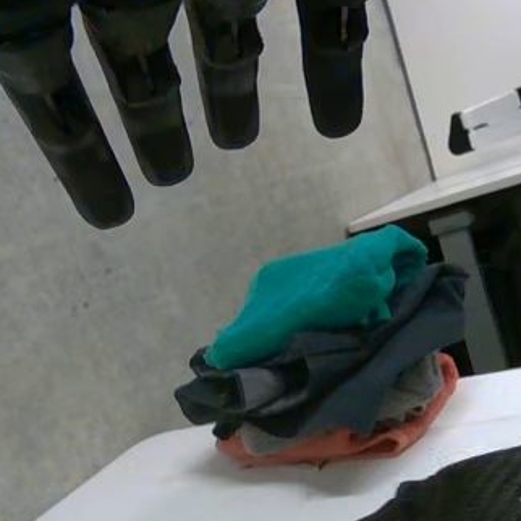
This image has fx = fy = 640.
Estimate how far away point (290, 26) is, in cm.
169.8
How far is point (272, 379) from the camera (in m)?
0.57
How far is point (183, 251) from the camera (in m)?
1.11
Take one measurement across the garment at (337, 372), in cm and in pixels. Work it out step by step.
Real size ≈ 27.5 cm
Endpoints: (201, 423), (463, 325)
Size in the image = √((463 - 201)² + (423 - 325)²) = 280 px
